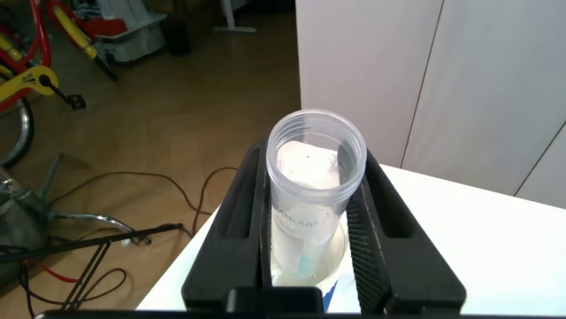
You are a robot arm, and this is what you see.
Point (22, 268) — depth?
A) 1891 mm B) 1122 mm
B
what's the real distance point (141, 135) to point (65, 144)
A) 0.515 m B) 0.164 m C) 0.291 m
A
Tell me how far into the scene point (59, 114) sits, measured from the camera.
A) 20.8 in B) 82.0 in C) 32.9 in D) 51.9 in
B
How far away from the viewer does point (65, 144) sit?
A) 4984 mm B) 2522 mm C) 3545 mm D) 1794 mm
D
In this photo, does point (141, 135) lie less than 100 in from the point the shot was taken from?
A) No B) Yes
B
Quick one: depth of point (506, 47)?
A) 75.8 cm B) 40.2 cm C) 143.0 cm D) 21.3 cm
A
